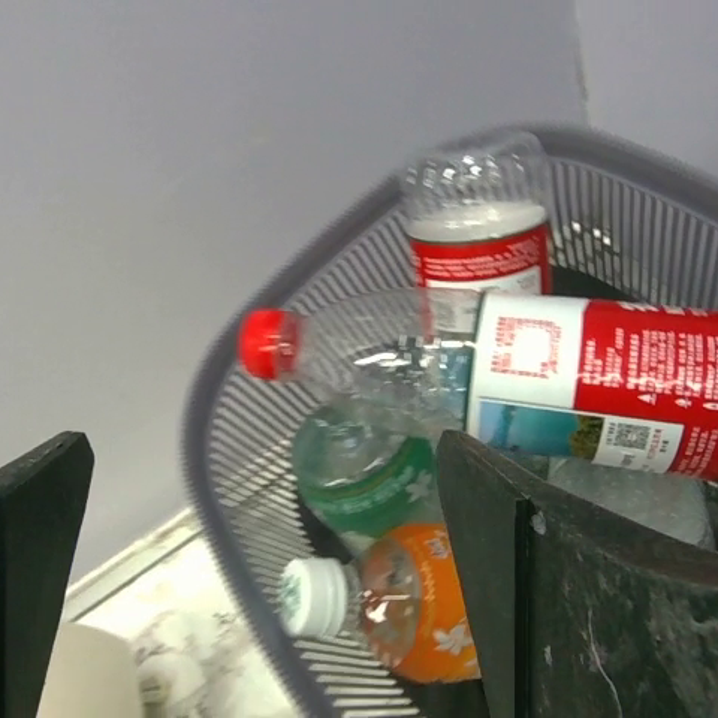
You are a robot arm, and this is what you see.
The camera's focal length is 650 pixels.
From the camera's view, which side of the gripper, left or right, is opposite the side the bottle @ (x=664, y=389) is on?
[A] left
[B] right
A
An instruction says 'move ___ from the bottle @ (x=664, y=389) to reach the white cap @ (x=313, y=579)' in the camera's view. Which word would make it wrong, left or right?
[A] right
[B] left
A
Trimming the picture strip by strip from its top, does the bottle @ (x=664, y=389) survive longer than the white cap @ (x=313, y=579)?
[A] no
[B] yes
A
Taking the top-left corner as the origin, which would have the maximum y pixel coordinate, the white cap @ (x=313, y=579) or the bottle @ (x=664, y=389)?
[A] the bottle
[B] the white cap
B
